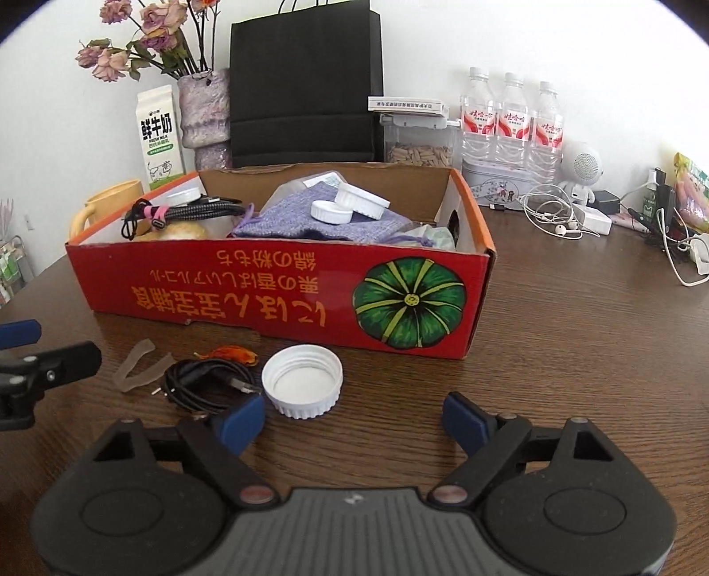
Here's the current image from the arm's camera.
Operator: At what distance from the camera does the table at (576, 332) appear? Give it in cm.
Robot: around 21 centimetres
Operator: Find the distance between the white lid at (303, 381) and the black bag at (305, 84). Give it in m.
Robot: around 0.47 metres
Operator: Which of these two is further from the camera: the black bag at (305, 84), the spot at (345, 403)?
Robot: the black bag at (305, 84)
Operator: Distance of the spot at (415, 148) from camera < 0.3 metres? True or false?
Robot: false
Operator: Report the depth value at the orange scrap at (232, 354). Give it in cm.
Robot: around 18 centimetres
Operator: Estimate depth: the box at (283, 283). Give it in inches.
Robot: around 7 inches
